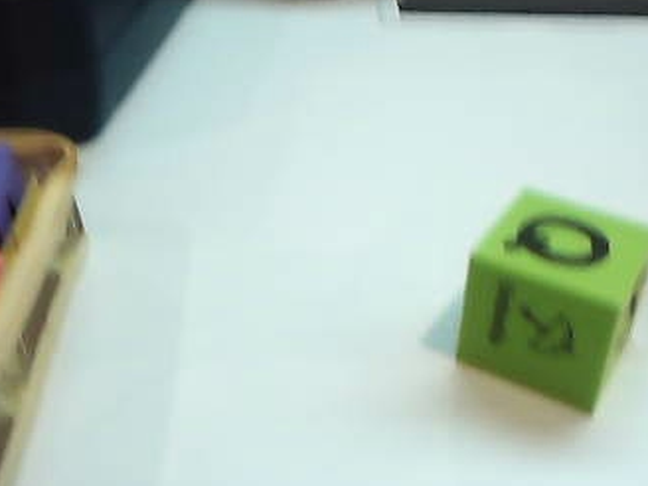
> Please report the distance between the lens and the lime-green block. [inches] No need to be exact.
~11 inches
